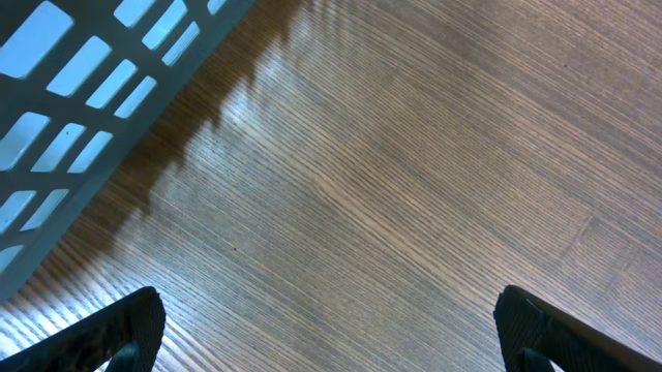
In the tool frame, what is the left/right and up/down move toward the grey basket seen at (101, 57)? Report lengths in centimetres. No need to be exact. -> left by 10 / up by 6
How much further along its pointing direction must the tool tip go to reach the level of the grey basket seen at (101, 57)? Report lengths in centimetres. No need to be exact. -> 8
